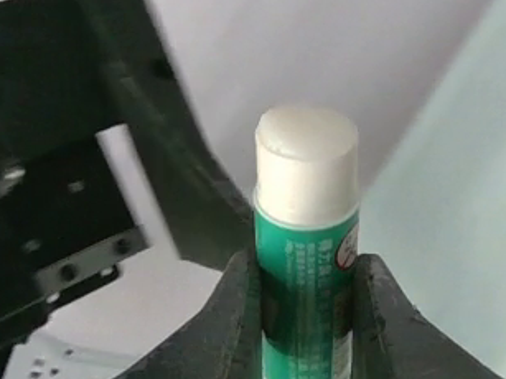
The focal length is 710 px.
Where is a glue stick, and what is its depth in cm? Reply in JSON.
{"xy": [305, 135], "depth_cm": 11.9}
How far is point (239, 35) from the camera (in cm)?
76.5
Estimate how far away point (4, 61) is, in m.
0.22
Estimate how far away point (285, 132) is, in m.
0.12
